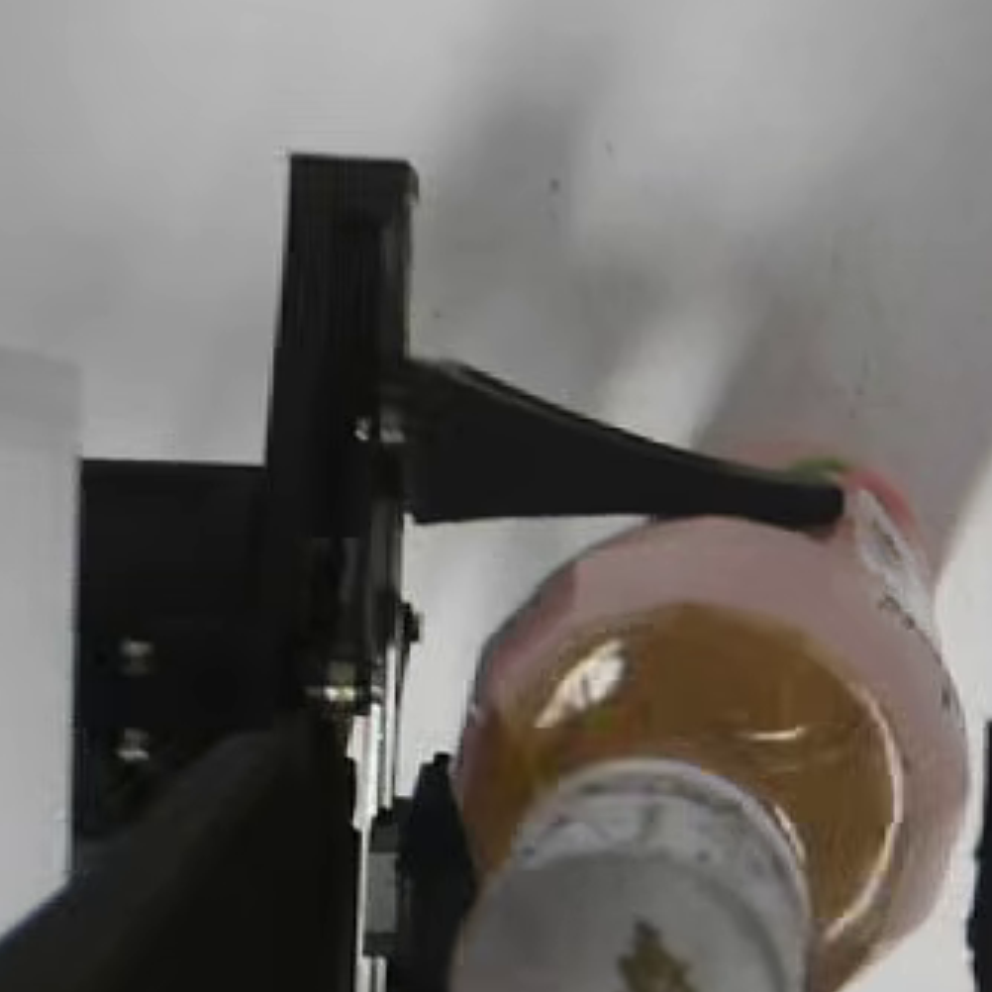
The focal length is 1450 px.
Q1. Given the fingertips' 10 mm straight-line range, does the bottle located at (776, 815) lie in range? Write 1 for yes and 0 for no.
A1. 0

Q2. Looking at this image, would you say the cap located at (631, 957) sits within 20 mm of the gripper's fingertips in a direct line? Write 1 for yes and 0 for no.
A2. 1

